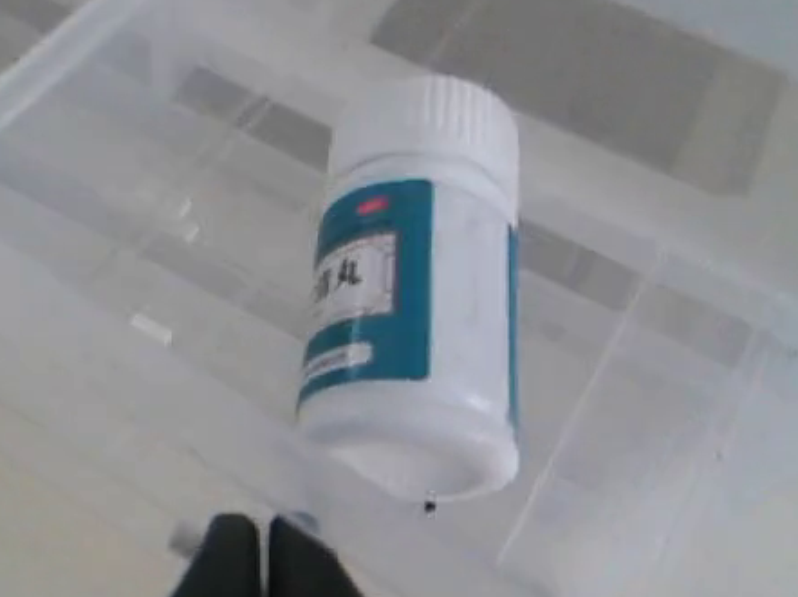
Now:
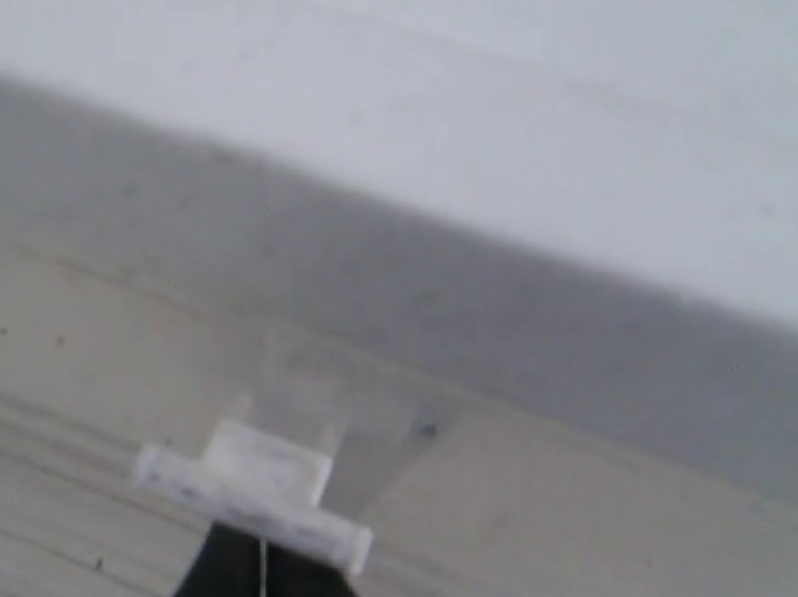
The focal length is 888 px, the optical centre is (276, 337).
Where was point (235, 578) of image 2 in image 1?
on the gripper
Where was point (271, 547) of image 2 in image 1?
on the gripper
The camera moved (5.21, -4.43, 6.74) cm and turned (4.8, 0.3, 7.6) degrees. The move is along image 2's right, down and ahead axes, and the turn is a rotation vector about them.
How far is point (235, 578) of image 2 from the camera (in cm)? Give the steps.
Match in image 1: it moves with the camera, so can't triangulate
Depth ≈ 9.6 cm
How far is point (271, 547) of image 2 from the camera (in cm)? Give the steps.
Match in image 1: it moves with the camera, so can't triangulate
Depth ≈ 10.3 cm
